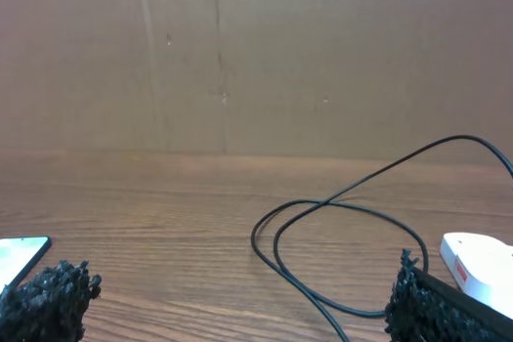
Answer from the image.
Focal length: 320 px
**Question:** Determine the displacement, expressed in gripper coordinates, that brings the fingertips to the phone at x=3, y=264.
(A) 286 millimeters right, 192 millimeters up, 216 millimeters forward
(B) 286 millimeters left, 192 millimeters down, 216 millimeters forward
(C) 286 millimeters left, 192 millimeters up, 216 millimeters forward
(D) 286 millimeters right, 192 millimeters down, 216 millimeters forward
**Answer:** B

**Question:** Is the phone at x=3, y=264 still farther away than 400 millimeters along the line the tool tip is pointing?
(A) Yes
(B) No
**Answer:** B

